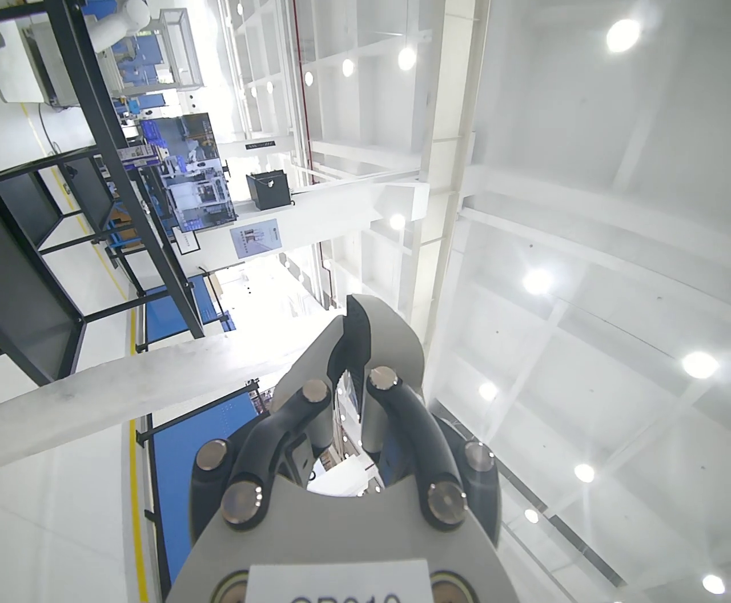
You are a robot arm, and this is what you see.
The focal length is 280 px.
The surface at (470, 491) lies at roughly 0.063 metres from the camera.
The distance from the camera to the surface at (302, 380) is 0.090 metres.
Seen from the camera, the surface at (79, 35) lies at a depth of 0.415 metres.
In this image, the depth of the surface at (351, 360) is roughly 0.108 metres.
The estimated depth of the surface at (472, 471) from the camera is 0.066 metres.
In camera coordinates, the surface at (310, 450) has a depth of 0.081 metres.
